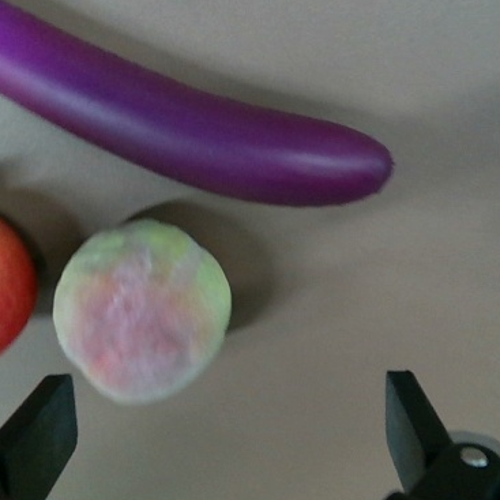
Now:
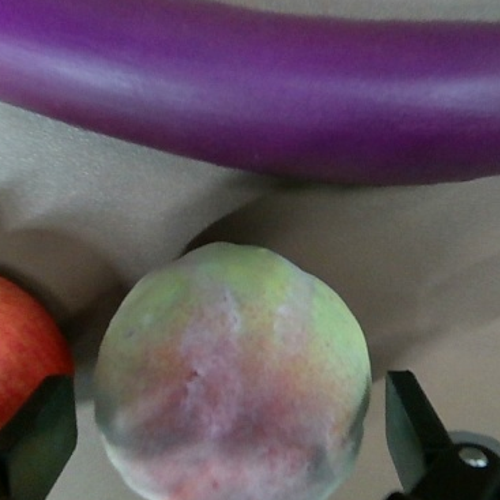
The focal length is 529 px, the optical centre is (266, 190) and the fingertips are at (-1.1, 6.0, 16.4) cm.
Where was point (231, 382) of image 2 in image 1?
[139, 300]
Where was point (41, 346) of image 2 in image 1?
[22, 268]
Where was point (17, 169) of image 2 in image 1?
[22, 149]
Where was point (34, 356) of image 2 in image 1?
[17, 273]
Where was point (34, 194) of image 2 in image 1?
[31, 167]
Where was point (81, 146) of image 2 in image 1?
[69, 142]
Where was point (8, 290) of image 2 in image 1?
[5, 228]
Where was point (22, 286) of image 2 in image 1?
[12, 227]
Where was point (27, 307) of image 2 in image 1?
[16, 242]
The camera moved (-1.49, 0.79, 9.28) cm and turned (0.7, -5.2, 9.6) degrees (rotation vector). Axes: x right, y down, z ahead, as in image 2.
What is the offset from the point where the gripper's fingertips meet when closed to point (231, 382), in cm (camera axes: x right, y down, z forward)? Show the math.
Match in image 1: (139, 300)
Lens distortion: small
Without the rotation = (139, 300) rotated by (-0.7, 5.2, -9.6) degrees = (209, 320)
Shift in y = 320 - 382 = -62 px
Pixels from centre = 320 - 190 = 130 px
Depth = (focal length · move down - pixels from centre · move ahead) / shift = (529 · 0.79 - 130 · 9.28) / (-62) = (417.91 - 1206.4) / (-62) = -788.49 / (-62) = 12.7 cm
Right of the camera = (x - centre x) · depth / focal length = (231 - 266) · 12.7 / 529 = -0.8 cm
Down from the camera = (y - centre y) · depth / focal length = (382 - 190) · 12.7 / 529 = 4.6 cm
Offset = (right, down, depth) - fingertips = (-0.8, 4.6, 12.7) - (-1.1, 6.0, 16.4) = (0.3, -1.4, -3.7) cm
Between the fingers? maybe
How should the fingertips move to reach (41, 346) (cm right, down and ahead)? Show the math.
Match in image 1: (22, 268)
Lens distortion: small
Without the rotation = (22, 268) rotated by (-0.7, 5.2, -9.6) degrees = (93, 306)
Shift in x = 93 - 41 = 52 px
Pixels from centre = 93 - 266 = -173 px
Depth = (focal length · move right - pixels from centre · move ahead) / shift = (529 · (-1.49) - (-173) · 9.28) / 52 = (-788.21 - (-1605.44)) / 52 = 817.23 / 52 = 15.7 cm
Right of the camera = (x - centre x) · depth / focal length = (41 - 266) · 15.7 / 529 = -6.7 cm
Down from the camera = (y - centre y) · depth / focal length = (346 - 190) · 15.7 / 529 = 4.6 cm
Offset = (right, down, depth) - fingertips = (-6.7, 4.6, 15.7) - (-1.1, 6.0, 16.4) = (-5.6, -1.4, -0.7) cm
Between the fingers? no
